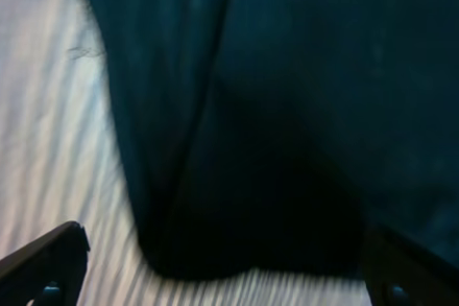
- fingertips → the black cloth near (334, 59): 0.073 meters.
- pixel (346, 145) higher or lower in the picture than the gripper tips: Higher.
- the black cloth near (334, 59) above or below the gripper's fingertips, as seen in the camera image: Above.
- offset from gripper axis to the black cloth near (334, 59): 0.039 meters to the right; 0.040 meters up.
